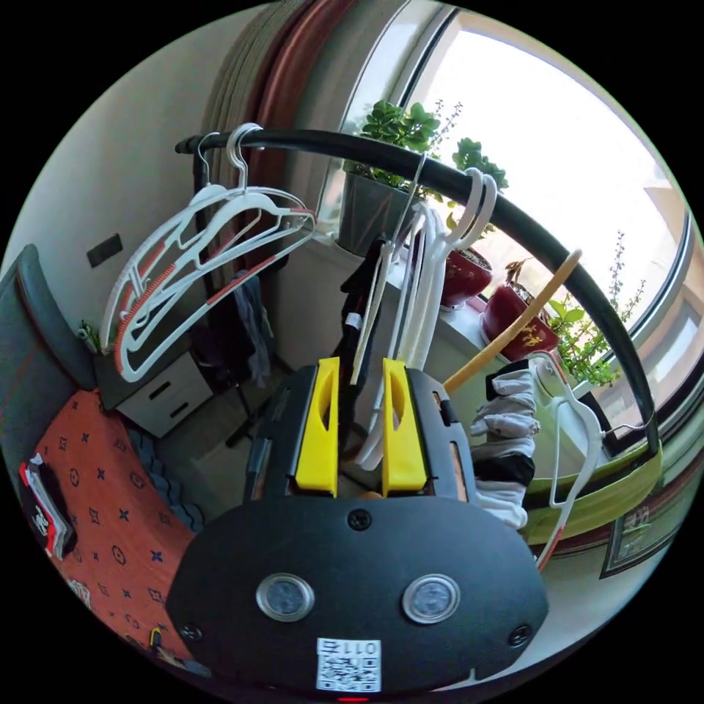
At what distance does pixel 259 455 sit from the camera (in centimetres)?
6.5

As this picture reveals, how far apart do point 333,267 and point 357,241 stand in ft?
0.45

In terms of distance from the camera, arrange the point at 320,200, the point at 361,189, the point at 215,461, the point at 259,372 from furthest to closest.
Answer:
1. the point at 215,461
2. the point at 259,372
3. the point at 320,200
4. the point at 361,189

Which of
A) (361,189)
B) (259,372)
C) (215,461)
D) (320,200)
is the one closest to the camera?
(361,189)

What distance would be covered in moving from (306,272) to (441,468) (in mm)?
754

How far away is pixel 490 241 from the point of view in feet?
1.34

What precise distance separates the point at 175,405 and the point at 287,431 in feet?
3.81

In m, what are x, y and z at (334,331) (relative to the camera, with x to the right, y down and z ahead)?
(-0.077, -0.107, 0.815)

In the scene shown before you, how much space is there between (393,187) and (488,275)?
0.31 metres

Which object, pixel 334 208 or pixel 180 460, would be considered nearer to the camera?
pixel 334 208

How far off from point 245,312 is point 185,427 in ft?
3.17

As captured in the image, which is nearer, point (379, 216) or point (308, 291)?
point (379, 216)

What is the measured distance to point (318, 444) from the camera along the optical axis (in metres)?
0.07

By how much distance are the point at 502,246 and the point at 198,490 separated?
1578 millimetres

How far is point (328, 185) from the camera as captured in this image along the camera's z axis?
1.641 feet

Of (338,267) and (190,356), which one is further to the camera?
(190,356)

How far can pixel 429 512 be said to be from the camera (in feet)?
0.14

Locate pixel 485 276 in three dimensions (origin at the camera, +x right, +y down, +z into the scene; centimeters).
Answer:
(31.7, -19.6, 41.3)

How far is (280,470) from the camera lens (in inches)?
2.38

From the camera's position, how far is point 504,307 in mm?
432

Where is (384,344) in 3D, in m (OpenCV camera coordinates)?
(0.106, -0.049, 0.707)

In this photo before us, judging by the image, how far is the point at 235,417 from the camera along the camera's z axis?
1071mm

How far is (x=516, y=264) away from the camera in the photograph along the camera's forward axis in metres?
0.38
